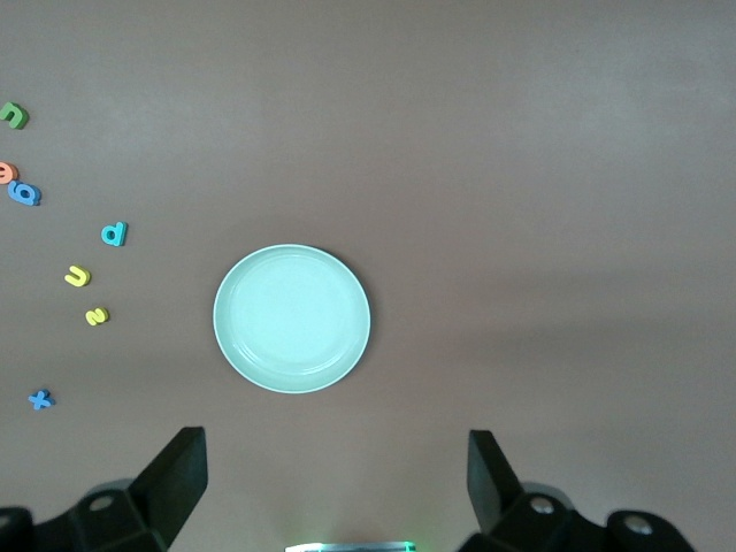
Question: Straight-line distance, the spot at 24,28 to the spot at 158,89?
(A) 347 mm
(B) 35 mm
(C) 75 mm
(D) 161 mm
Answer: (D) 161 mm

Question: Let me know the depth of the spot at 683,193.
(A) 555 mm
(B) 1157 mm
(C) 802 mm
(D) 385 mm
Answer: (A) 555 mm

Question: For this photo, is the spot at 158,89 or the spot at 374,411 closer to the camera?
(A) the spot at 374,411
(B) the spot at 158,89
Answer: (B) the spot at 158,89

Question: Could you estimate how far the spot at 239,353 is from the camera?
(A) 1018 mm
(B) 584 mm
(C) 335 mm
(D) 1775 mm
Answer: (B) 584 mm

